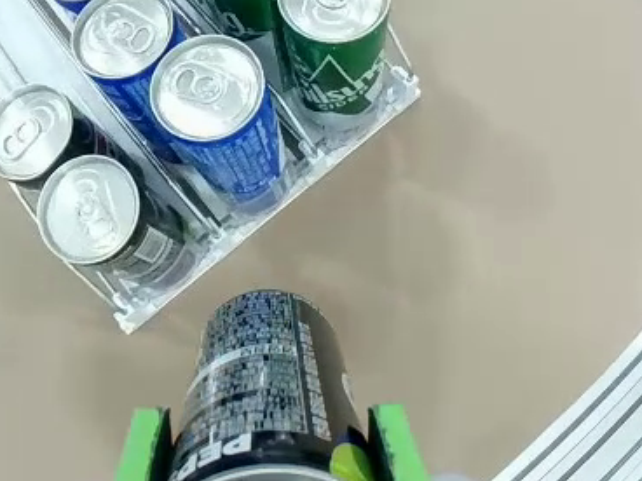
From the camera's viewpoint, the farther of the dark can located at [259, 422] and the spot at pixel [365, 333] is the spot at pixel [365, 333].
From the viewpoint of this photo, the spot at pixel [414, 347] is 0.385m away.
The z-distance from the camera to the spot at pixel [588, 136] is 0.404m.
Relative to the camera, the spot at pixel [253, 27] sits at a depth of 0.318m.
